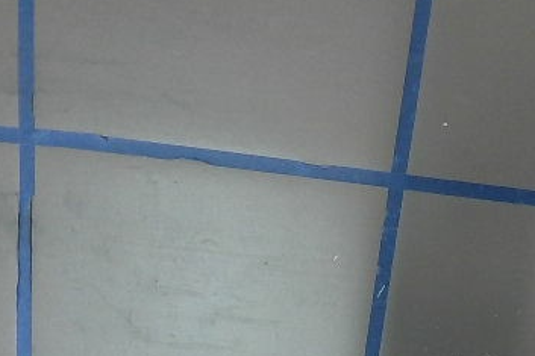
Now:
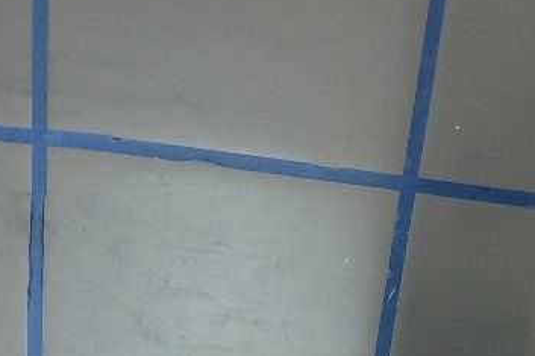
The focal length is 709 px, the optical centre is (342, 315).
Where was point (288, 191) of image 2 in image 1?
[277, 189]
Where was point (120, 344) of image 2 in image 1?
[110, 343]
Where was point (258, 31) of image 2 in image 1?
[245, 28]
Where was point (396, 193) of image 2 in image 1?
[384, 190]
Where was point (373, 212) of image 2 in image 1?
[362, 210]
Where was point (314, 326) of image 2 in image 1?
[304, 324]
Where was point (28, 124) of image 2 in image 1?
[15, 124]
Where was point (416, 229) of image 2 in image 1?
[404, 226]
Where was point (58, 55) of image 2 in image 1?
[44, 54]
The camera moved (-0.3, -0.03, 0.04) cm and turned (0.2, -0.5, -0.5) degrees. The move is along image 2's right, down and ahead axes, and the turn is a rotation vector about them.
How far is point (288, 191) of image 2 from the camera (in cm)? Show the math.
Match in image 1: (277, 189)
Lens distortion: small
Without the rotation = (277, 189) rotated by (-0.2, 0.5, 0.5) degrees = (284, 191)
Shift in x = 284 - 288 = -4 px, too small to triangulate
Depth by eye ~ 45.8 cm
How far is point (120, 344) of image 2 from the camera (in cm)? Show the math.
Match in image 1: (110, 343)
Lens distortion: small
Without the rotation = (110, 343) rotated by (-0.2, 0.5, 0.5) degrees = (117, 343)
Shift in x = 117 - 120 = -3 px, too small to triangulate
Depth by eye ~ 48.9 cm
